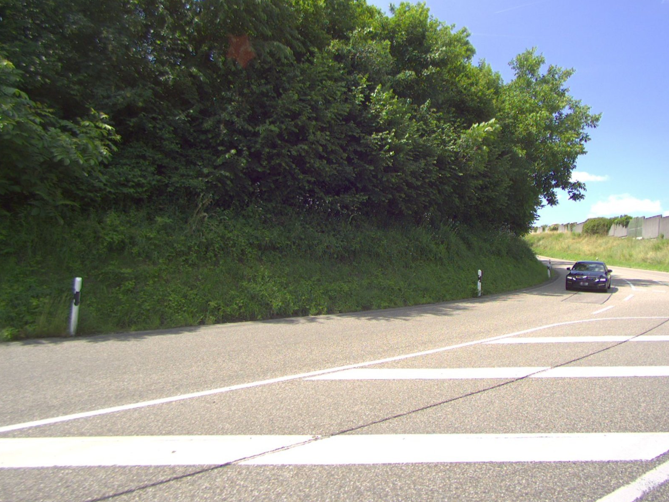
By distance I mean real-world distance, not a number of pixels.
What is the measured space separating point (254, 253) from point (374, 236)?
17.5 ft

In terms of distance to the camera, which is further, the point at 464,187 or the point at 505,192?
the point at 505,192

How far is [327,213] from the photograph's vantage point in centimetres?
1550

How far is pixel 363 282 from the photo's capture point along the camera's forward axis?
1386 cm

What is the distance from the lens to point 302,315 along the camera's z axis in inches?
420

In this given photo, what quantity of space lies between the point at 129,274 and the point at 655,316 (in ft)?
44.1

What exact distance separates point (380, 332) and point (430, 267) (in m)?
9.34

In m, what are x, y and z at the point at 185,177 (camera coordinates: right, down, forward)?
(-4.17, -1.97, 11.69)

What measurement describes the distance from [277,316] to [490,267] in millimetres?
14657

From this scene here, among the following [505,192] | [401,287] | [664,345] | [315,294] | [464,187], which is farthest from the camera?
[505,192]

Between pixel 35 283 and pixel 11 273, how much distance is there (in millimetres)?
518

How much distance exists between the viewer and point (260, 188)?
44.8 feet

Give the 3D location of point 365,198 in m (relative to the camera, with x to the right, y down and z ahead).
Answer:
(1.29, -2.11, 17.51)

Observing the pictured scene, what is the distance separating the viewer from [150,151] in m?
11.7

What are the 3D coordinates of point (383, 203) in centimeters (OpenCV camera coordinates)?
(204, -191, 1732)

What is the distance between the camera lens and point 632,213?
6993 cm

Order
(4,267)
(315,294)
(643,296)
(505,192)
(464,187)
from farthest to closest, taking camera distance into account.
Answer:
(505,192)
(464,187)
(643,296)
(315,294)
(4,267)

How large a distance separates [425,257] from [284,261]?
24.0ft

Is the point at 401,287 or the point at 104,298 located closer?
the point at 104,298

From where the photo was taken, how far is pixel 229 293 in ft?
34.9

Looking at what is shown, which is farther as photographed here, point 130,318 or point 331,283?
point 331,283

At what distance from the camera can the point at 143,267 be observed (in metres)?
9.91

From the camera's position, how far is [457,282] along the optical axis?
17.4 metres
